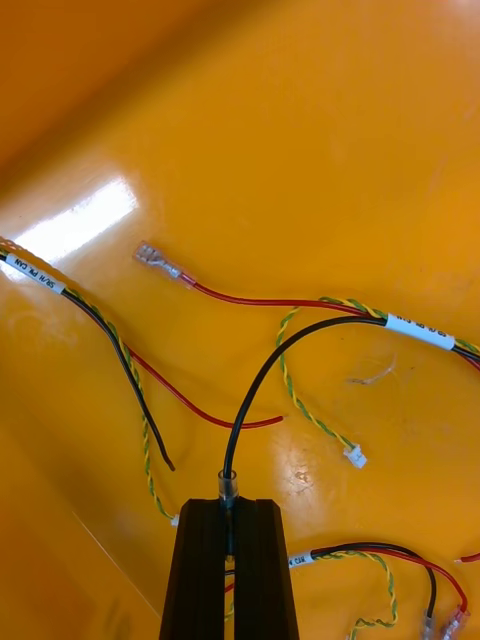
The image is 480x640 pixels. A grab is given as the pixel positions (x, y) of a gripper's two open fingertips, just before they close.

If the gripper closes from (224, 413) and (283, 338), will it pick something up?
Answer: No

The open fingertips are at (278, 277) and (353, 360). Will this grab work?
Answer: No

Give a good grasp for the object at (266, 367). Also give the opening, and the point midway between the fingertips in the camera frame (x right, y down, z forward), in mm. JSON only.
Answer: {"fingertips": [[229, 323], [319, 387]], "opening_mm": 40, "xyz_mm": [16, 13, 142]}

